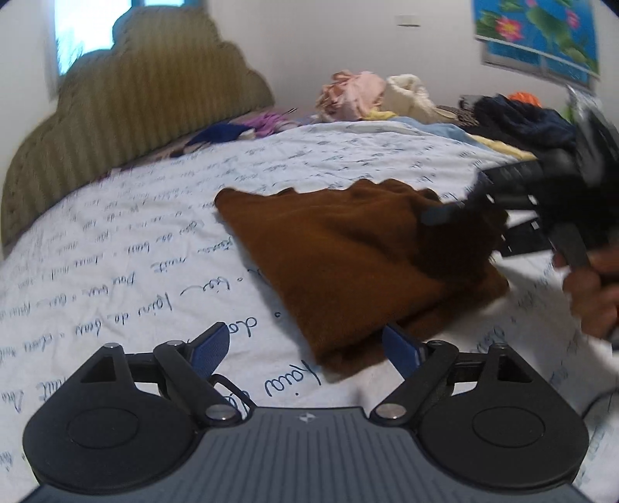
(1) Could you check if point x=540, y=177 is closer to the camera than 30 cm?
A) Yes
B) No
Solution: A)
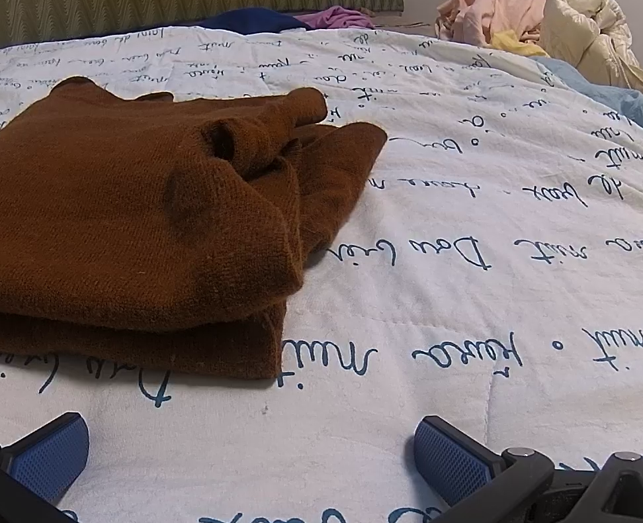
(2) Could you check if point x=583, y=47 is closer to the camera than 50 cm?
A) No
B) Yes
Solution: A)
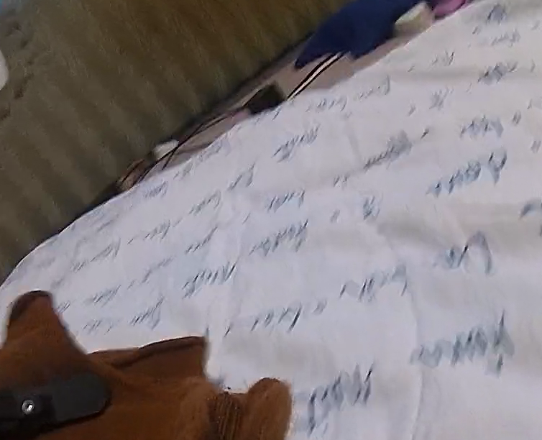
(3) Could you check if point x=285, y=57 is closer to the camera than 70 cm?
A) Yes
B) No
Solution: B)
